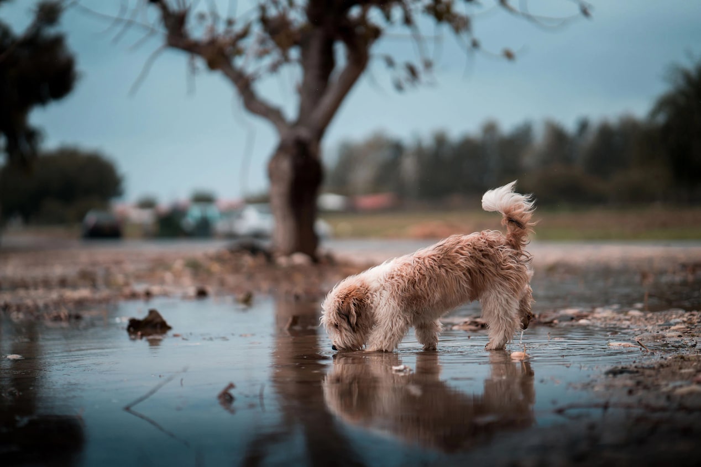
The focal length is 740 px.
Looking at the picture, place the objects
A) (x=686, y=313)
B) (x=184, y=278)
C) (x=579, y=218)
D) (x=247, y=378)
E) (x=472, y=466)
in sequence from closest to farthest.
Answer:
(x=472, y=466)
(x=247, y=378)
(x=686, y=313)
(x=184, y=278)
(x=579, y=218)

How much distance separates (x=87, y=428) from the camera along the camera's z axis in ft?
13.2

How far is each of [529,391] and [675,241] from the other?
25.5m

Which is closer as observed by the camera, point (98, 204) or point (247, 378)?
point (247, 378)

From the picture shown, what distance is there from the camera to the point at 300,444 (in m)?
3.63

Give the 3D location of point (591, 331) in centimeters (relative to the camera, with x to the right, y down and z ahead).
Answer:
(231, 94, 714)

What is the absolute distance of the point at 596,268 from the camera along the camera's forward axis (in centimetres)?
1658

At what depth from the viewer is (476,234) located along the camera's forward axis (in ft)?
21.8

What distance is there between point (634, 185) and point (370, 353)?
4036 centimetres

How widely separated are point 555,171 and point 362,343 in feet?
149

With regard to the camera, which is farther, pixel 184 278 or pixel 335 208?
pixel 335 208

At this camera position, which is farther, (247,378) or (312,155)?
(312,155)

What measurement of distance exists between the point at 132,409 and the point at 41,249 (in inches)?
1235

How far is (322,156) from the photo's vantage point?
1759cm

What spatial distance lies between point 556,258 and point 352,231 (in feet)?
90.7

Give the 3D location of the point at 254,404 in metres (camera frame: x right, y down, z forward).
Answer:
(-0.58, 1.03, 4.46)

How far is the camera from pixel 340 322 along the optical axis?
20.8ft

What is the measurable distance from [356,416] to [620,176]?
152 ft

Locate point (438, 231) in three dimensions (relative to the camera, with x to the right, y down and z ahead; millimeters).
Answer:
(4369, -110, 36906)

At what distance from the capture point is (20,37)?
546 inches

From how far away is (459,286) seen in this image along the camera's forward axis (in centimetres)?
630

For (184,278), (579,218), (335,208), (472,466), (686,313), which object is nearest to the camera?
(472,466)

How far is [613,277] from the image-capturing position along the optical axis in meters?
14.2
